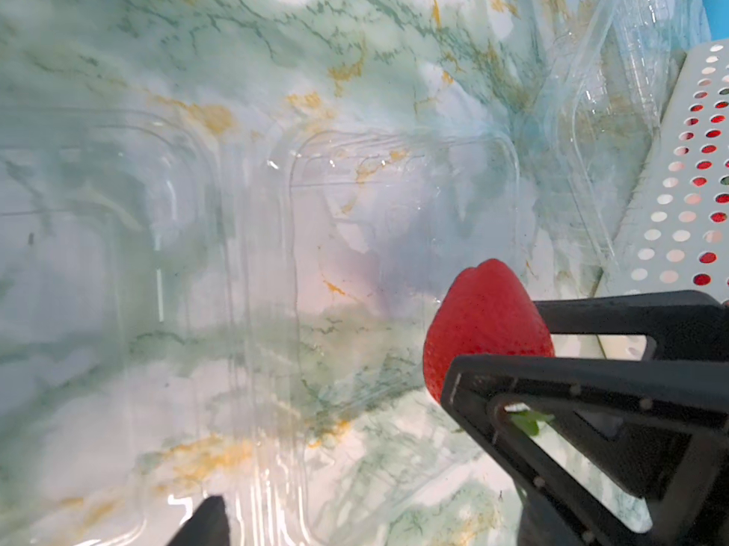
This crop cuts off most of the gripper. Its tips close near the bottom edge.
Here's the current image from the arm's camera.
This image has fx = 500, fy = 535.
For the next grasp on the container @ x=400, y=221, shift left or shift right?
It's right for the container @ x=400, y=221.
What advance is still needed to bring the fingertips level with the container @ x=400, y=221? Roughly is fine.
10 centimeters or so.
